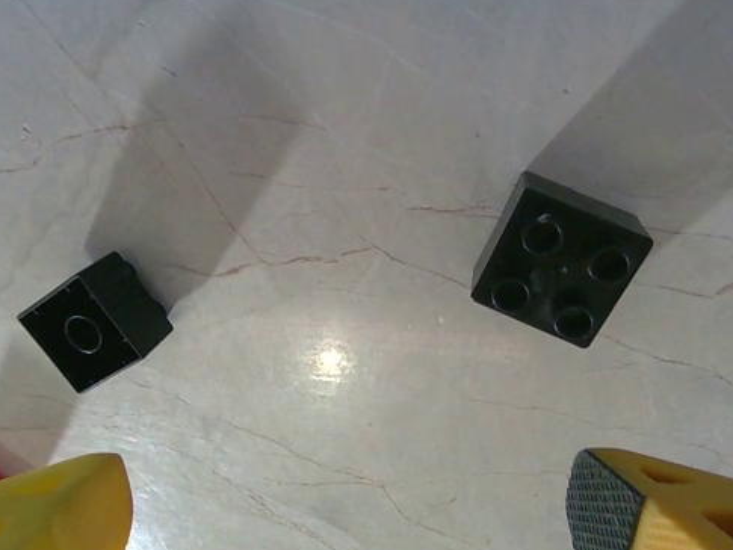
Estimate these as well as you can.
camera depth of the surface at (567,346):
171 mm
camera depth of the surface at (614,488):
82 mm
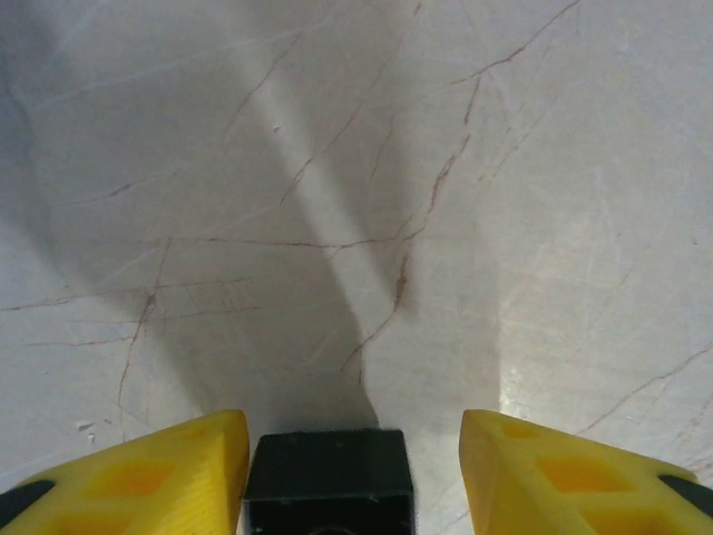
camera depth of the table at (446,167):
90 mm
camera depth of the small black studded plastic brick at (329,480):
79 mm
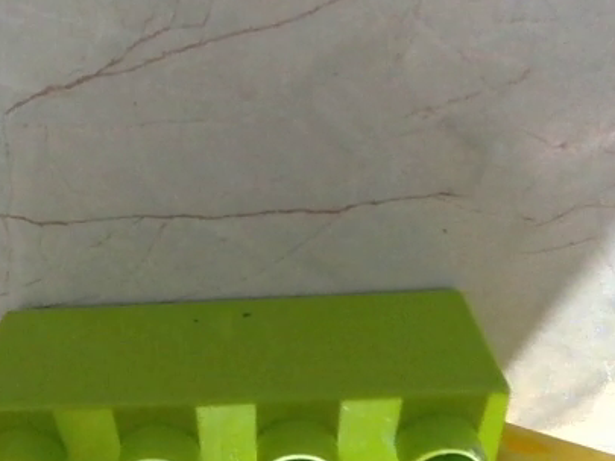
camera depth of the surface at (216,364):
73 mm
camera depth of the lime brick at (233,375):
72 mm
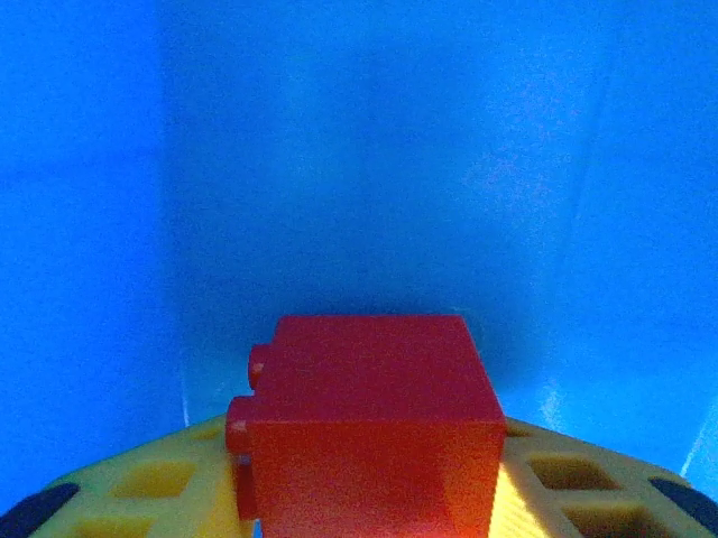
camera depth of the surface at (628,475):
63 mm
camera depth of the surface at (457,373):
75 mm
